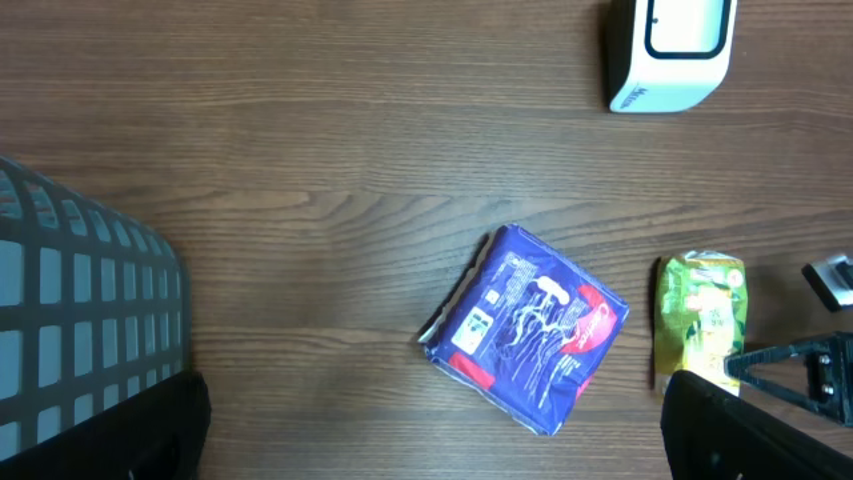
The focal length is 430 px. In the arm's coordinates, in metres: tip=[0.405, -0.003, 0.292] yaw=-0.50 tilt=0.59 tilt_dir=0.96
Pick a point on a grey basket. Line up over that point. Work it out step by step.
Grey basket: at (93, 272)
Where the gripper would land: (400, 322)
Error right in the picture ≈ -0.169 m
Error up in the picture ≈ 0.032 m
Picture right, in the arm's axes = (cos(yaw), sin(yaw)) = (cos(-0.50), sin(-0.50)) = (0.878, -0.479)
Picture up, in the arm's axes = (-sin(yaw), cos(yaw)) = (0.479, 0.878)
Move = error right · picture right + error up · picture up = -0.169 · (0.878, -0.479) + 0.032 · (0.479, 0.878) = (-0.133, 0.109) m
Target = tip + move = (0.405, -0.003) + (-0.133, 0.109) = (0.272, 0.106) m
Length of the move = √((-0.133)² + 0.109²) = 0.172 m
Lined up before moving (within 0.02 m)? 0.172 ≥ 0.02, so no
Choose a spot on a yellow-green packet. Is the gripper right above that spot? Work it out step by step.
Yellow-green packet: at (700, 295)
Where the gripper would land: (400, 322)
Error right in the picture ≈ 0.259 m
Error up in the picture ≈ 0.028 m
Picture right, in the arm's axes = (cos(yaw), sin(yaw)) = (cos(-0.50), sin(-0.50)) = (0.878, -0.479)
Picture up, in the arm's axes = (-sin(yaw), cos(yaw)) = (0.479, 0.878)
Move = error right · picture right + error up · picture up = 0.259 · (0.878, -0.479) + 0.028 · (0.479, 0.878) = (0.241, -0.099) m
Target = tip + move = (0.405, -0.003) + (0.241, -0.099) = (0.646, -0.102) m
Length of the move = √(0.241² + (-0.099)²) = 0.261 m
Lined up (within 0.02 m)? 0.261 ≥ 0.02, so no
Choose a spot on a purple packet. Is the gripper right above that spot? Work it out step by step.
Purple packet: at (523, 332)
Where the gripper would land: (400, 322)
Error right in the picture ≈ 0.094 m
Error up in the picture ≈ -0.003 m
Picture right, in the arm's axes = (cos(yaw), sin(yaw)) = (cos(-0.50), sin(-0.50)) = (0.878, -0.479)
Picture up, in the arm's axes = (-sin(yaw), cos(yaw)) = (0.479, 0.878)
Move = error right · picture right + error up · picture up = 0.094 · (0.878, -0.479) + (-0.003) · (0.479, 0.878) = (0.081, -0.048) m
Target = tip + move = (0.405, -0.003) + (0.081, -0.048) = (0.486, -0.051) m
Length of the move = √(0.081² + (-0.048)²) = 0.094 m
Lined up (within 0.02 m)? 0.094 ≥ 0.02, so no
